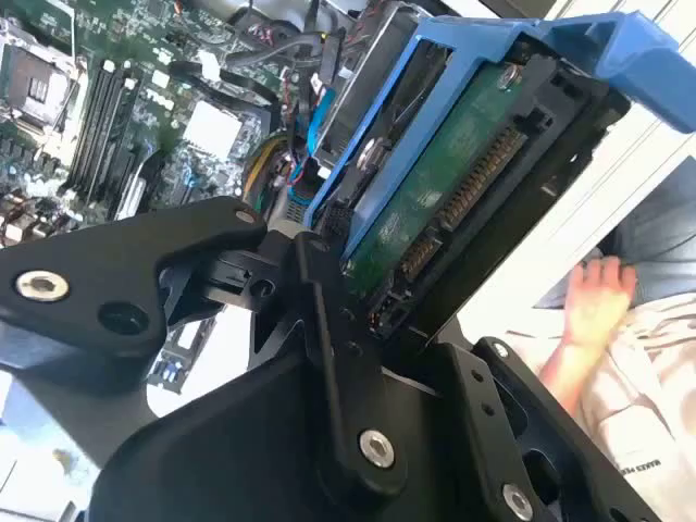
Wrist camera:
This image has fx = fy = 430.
Query: Which sits closer to the camera, pixel 660,291 or pixel 401,266, in this frame?
Result: Pixel 401,266.
Query: Which sits closer to the camera, pixel 221,232 or pixel 235,123, in this frame?
Result: Pixel 221,232.
Query: Which sits closer to the camera, pixel 378,439 or pixel 184,214, in this frame?
Result: Pixel 378,439.
Query: In this picture, how far from the camera is pixel 215,97 in inches?
Result: Approx. 10.0in.
Query: Q: distance between pixel 235,123 and pixel 215,97 in inches?
Result: Approx. 6.5in.
Query: Pixel 660,291 from pixel 184,214, distance in inches?
Result: Approx. 34.0in.
Query: If you stretched a string from pixel 221,232 straight to pixel 401,266, how long would it be in inches?
Result: Approx. 1.7in.
